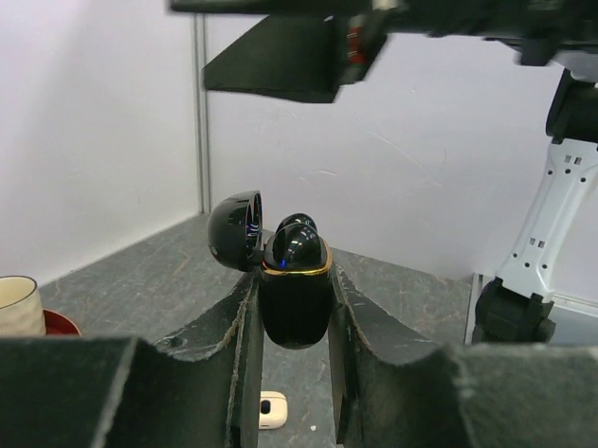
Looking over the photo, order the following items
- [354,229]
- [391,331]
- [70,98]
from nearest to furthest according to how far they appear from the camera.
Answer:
[391,331] < [70,98] < [354,229]

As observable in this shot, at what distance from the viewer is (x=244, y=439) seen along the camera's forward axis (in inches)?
3.18

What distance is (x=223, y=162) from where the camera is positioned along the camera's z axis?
1007 millimetres

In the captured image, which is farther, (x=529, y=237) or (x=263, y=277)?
(x=529, y=237)

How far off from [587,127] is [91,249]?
0.866 m

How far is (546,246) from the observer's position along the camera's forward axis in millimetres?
439

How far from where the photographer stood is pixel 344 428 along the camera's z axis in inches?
3.49

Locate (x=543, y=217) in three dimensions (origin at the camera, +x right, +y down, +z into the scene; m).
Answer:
(0.293, -0.008, 0.438)

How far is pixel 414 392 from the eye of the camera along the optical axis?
0.045 meters

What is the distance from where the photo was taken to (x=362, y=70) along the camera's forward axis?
0.659 ft

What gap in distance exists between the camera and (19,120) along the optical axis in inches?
24.10

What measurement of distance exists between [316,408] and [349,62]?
417 mm

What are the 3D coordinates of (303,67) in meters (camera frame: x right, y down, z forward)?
(0.003, -0.096, 0.228)

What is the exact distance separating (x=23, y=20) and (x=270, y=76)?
1.963 ft

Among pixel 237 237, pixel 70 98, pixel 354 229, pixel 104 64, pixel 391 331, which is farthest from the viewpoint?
pixel 354 229

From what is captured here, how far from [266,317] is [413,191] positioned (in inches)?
28.69

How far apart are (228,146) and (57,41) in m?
0.430

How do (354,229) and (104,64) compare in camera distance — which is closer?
(104,64)

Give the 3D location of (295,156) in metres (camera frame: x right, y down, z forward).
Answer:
(-0.009, -0.163, 0.901)

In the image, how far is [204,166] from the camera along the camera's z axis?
1024 millimetres

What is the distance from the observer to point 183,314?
622 mm

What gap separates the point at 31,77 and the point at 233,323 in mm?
727

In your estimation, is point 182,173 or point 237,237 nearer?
point 237,237
